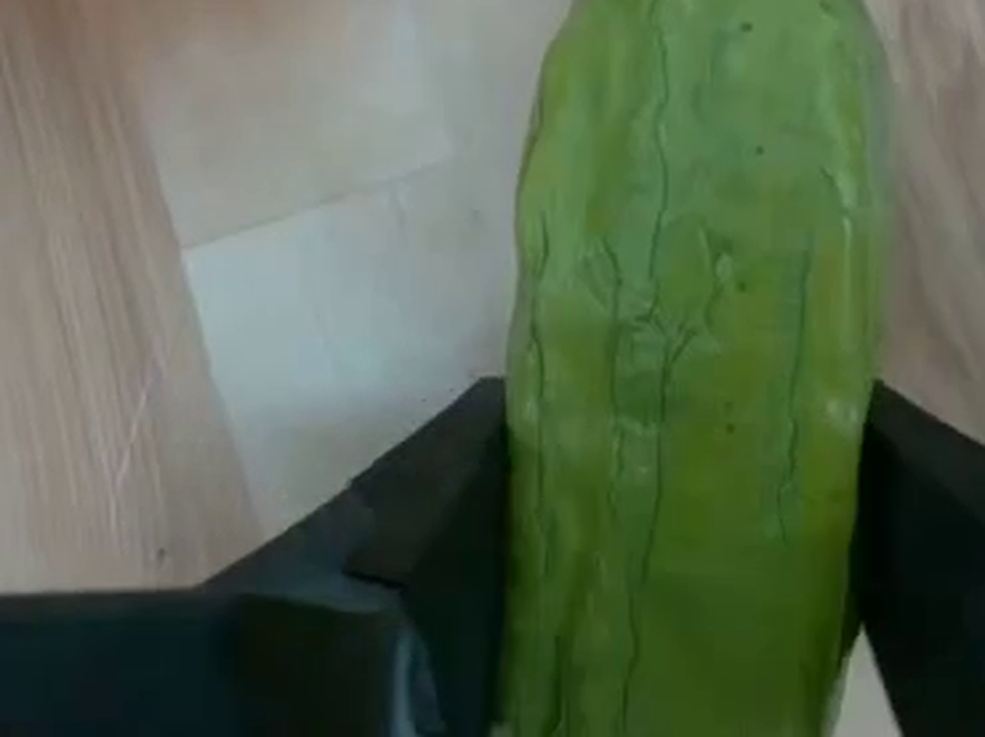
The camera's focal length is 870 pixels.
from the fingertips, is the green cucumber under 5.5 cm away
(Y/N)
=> Y
